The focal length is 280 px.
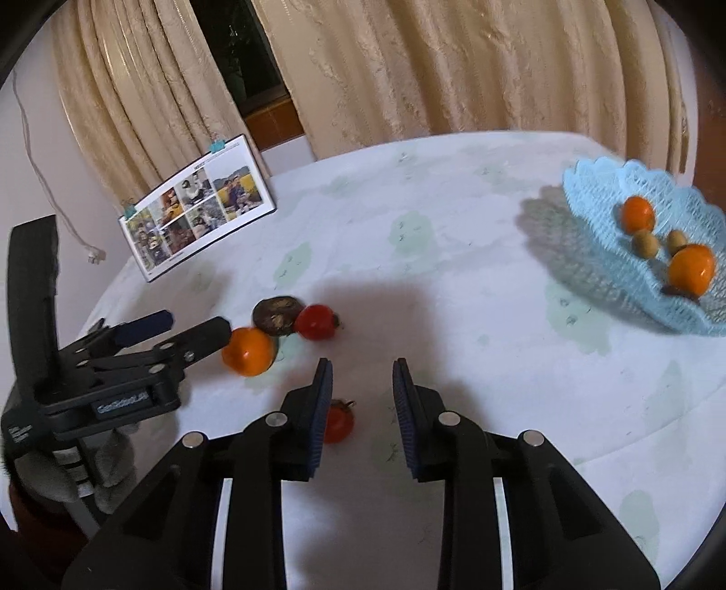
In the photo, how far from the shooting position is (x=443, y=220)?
0.257 m

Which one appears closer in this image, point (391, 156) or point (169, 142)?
point (391, 156)

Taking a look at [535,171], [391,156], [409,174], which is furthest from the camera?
[391,156]

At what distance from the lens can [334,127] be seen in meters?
0.611

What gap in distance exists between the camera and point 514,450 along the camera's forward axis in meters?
0.063

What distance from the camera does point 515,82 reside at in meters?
0.403

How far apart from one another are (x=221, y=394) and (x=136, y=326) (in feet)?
0.297

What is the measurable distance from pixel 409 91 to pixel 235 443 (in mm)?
755

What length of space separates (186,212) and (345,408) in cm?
42.5

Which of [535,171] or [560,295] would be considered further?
[535,171]

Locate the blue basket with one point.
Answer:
(621, 266)

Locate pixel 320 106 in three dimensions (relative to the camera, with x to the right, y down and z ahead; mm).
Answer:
(-98, -466, 561)

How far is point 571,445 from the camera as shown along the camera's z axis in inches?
3.72

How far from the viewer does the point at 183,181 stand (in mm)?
366

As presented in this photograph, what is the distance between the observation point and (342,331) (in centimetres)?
19.8

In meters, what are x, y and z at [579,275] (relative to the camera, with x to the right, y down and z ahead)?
(0.163, -0.016, 0.160)

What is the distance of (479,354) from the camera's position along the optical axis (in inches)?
5.92

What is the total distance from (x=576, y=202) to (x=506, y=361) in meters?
0.119
